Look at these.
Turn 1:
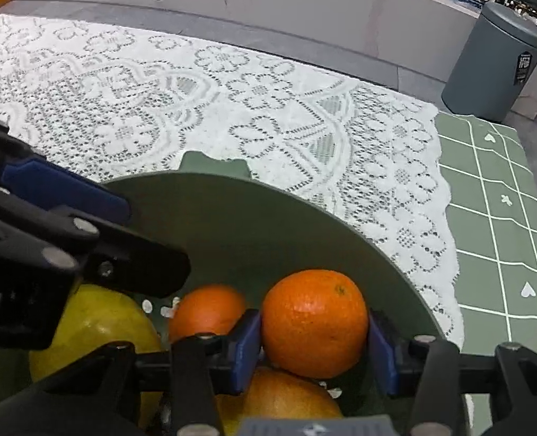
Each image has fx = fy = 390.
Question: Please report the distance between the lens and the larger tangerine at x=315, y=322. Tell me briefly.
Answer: Estimated at 13.1 cm.

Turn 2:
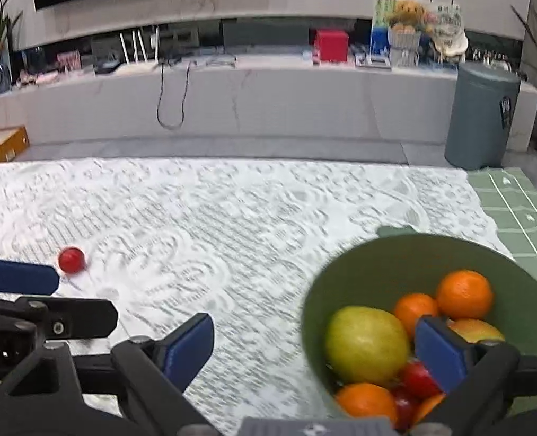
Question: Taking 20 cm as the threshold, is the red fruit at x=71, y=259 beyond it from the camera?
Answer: yes

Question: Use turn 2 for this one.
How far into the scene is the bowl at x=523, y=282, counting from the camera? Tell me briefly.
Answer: It's 26.8 cm away.

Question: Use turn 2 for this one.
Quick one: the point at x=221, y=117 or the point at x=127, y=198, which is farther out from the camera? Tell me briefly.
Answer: Farther: the point at x=221, y=117

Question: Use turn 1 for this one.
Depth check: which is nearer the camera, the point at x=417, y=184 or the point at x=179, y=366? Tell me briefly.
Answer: The point at x=179, y=366 is nearer.

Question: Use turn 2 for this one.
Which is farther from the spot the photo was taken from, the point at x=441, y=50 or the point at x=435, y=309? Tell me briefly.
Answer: My answer is the point at x=441, y=50.

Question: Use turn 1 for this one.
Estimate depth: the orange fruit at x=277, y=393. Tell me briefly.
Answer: 13.3 cm from the camera.

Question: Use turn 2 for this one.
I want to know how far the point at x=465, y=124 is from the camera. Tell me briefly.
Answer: It's 134.0 cm away.

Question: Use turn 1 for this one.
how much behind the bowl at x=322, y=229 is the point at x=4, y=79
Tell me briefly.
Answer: My estimate is 17.4 cm.

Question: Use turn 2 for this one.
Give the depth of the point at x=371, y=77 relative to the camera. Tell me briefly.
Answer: 148.4 cm from the camera.

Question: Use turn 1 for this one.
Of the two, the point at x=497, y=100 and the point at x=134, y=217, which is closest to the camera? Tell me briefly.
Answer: the point at x=134, y=217

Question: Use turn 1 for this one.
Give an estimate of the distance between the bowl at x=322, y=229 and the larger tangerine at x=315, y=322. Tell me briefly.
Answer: Roughly 4.8 cm.

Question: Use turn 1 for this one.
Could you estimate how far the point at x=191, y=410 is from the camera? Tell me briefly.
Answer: Roughly 6.6 cm from the viewpoint.

